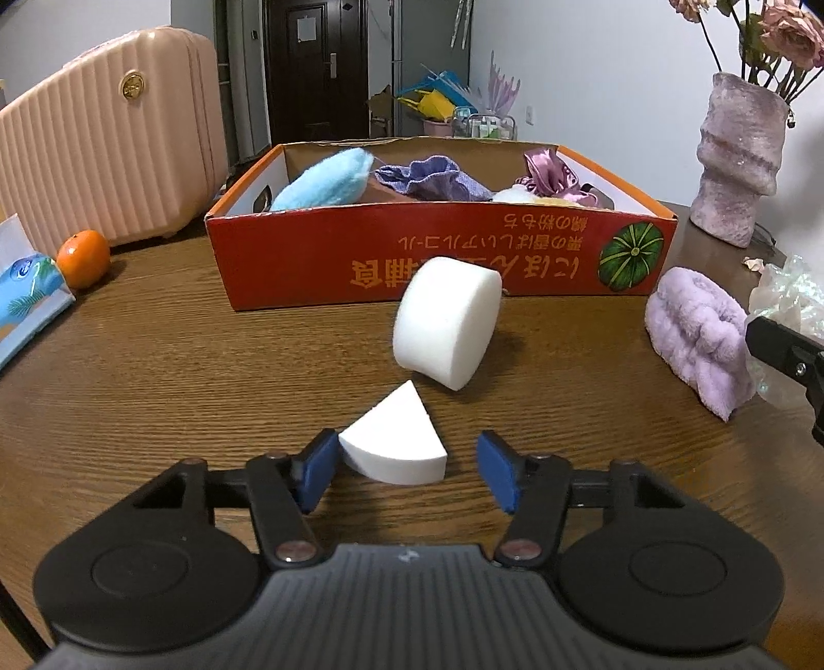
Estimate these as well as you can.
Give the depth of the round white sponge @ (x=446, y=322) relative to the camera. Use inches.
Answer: 6.4 inches
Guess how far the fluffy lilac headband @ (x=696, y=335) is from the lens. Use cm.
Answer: 17.9 centimeters
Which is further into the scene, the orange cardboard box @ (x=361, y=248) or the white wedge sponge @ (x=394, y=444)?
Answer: the orange cardboard box
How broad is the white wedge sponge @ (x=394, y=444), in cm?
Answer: 3.9 centimeters
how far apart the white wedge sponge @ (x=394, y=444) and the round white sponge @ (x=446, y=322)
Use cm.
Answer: 5.5 centimeters
